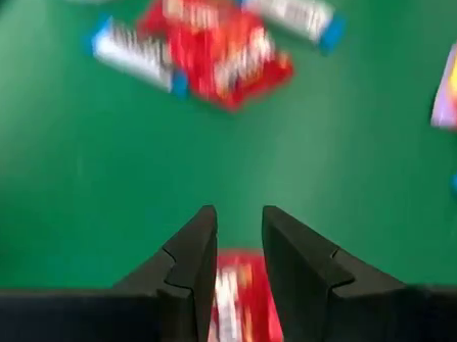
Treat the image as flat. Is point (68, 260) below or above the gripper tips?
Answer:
Below.
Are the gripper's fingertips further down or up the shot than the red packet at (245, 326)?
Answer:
Up.
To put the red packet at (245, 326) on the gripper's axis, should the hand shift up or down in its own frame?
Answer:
Down.
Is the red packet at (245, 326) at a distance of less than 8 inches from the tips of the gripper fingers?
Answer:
Yes.
